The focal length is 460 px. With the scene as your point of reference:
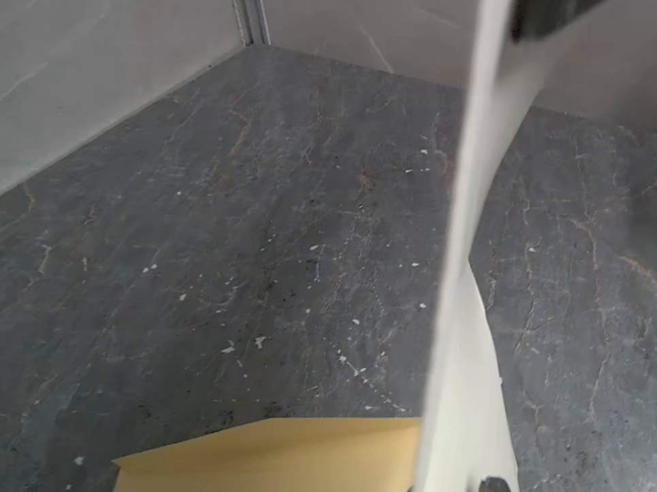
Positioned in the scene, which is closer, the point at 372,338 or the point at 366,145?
the point at 372,338

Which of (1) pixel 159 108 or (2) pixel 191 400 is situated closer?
(2) pixel 191 400

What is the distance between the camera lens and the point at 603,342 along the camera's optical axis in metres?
0.356

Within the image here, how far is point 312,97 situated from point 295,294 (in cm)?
36.2

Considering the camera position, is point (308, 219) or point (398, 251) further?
point (308, 219)

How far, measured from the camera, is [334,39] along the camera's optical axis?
2.765ft

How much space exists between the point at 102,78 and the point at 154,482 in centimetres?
52.4

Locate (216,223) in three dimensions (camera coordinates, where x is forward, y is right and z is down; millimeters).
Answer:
(531, -108, -23)

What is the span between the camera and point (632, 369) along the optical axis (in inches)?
13.16

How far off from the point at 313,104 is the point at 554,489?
1.858 feet

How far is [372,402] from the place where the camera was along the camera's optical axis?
0.358m

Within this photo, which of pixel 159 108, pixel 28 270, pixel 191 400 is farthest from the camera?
pixel 159 108

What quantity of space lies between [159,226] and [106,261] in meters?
0.056

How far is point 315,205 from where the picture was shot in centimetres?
53.3

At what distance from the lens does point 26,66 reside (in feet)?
2.045

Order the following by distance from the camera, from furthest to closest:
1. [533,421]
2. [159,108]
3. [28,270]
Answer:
1. [159,108]
2. [28,270]
3. [533,421]

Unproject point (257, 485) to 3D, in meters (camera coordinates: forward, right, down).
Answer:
(0.332, -0.043, 0.152)

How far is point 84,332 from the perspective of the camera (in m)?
0.449

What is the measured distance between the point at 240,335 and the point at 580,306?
308 mm

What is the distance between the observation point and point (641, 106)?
24.04 inches

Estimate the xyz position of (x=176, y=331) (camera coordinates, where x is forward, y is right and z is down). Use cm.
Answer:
(43.5, -11.9, 6.7)

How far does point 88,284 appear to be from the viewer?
1.601 feet

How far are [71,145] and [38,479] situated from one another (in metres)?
0.415
